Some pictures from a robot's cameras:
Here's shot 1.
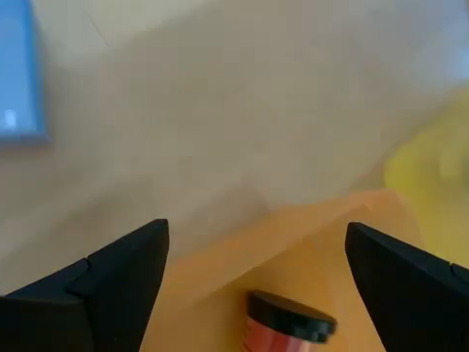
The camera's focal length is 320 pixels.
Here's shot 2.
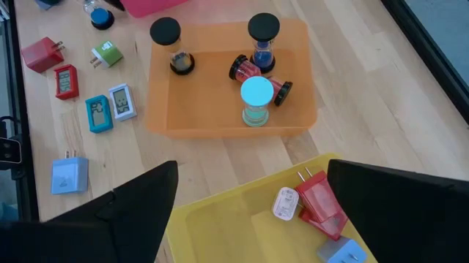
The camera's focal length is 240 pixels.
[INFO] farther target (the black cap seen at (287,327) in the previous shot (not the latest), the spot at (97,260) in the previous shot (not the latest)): the black cap seen at (287,327) in the previous shot (not the latest)
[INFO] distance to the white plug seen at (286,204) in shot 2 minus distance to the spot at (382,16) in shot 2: -12 cm
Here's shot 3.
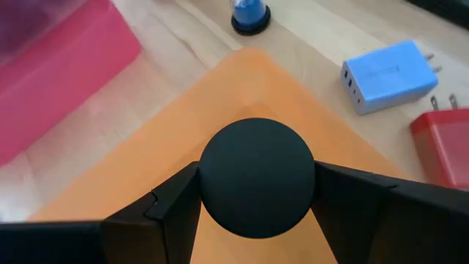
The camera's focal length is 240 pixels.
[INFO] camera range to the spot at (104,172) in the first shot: 15 cm
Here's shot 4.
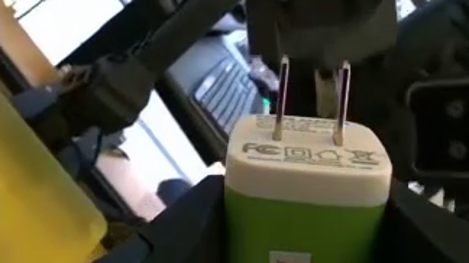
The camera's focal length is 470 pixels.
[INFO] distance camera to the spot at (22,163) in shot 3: 29 cm
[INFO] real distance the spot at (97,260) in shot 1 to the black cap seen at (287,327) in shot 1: 10 cm
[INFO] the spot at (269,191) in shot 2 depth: 37 cm
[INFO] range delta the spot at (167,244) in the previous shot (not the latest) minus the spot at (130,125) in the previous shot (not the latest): -21 cm
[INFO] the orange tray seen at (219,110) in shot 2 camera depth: 42 cm
